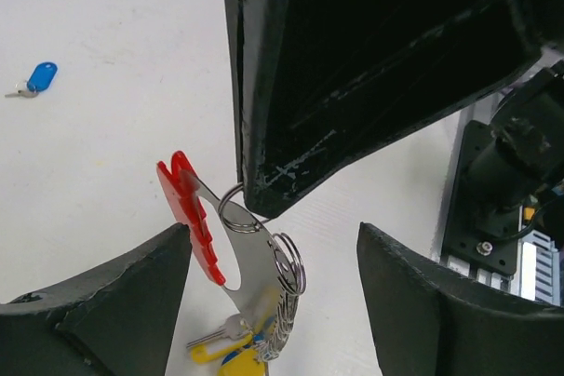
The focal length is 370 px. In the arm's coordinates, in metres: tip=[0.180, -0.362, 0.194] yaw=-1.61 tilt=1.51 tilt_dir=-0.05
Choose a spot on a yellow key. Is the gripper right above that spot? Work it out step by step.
Yellow key: at (242, 371)
Where the gripper would land: (275, 231)
Error right in the image: about -0.002 m
Error up in the image: about -0.027 m
Image right, in the arm's axes = (cos(yaw), sin(yaw)) = (cos(-1.61), sin(-1.61)) = (-0.039, -0.999)
Image up, in the arm's axes = (-sin(yaw), cos(yaw)) = (0.999, -0.039)
Move = error right * image right + error up * image up = -0.002 * (-0.039, -0.999) + (-0.027) * (0.999, -0.039) = (-0.027, 0.003) m
Goal = tip + move = (0.180, -0.362) + (-0.027, 0.003) = (0.153, -0.359) m
Distance to move = sqrt((-0.027)^2 + 0.003^2) = 0.027 m
Lined up (within 0.02 m)? 0.027 >= 0.02, so no
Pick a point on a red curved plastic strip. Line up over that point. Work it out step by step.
Red curved plastic strip: at (178, 188)
Where the gripper would land: (275, 231)
Error right in the image: about -0.045 m
Error up in the image: about 0.026 m
Image right, in the arm's axes = (cos(yaw), sin(yaw)) = (cos(-1.61), sin(-1.61)) = (-0.039, -0.999)
Image up, in the arm's axes = (-sin(yaw), cos(yaw)) = (0.999, -0.039)
Move = error right * image right + error up * image up = -0.045 * (-0.039, -0.999) + 0.026 * (0.999, -0.039) = (0.028, 0.044) m
Goal = tip + move = (0.180, -0.362) + (0.028, 0.044) = (0.208, -0.318) m
Distance to move = sqrt(0.028^2 + 0.044^2) = 0.052 m
Lined up before the move (within 0.02 m)? 0.052 >= 0.02, so no
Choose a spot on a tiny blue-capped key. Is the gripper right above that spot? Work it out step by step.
Tiny blue-capped key: at (44, 73)
Where the gripper would land: (275, 231)
Error right in the image: about -0.245 m
Error up in the image: about 0.264 m
Image right, in the arm's axes = (cos(yaw), sin(yaw)) = (cos(-1.61), sin(-1.61)) = (-0.039, -0.999)
Image up, in the arm's axes = (-sin(yaw), cos(yaw)) = (0.999, -0.039)
Move = error right * image right + error up * image up = -0.245 * (-0.039, -0.999) + 0.264 * (0.999, -0.039) = (0.273, 0.234) m
Goal = tip + move = (0.180, -0.362) + (0.273, 0.234) = (0.453, -0.128) m
Distance to move = sqrt(0.273^2 + 0.234^2) = 0.360 m
Lined up (within 0.02 m)? 0.360 >= 0.02, so no
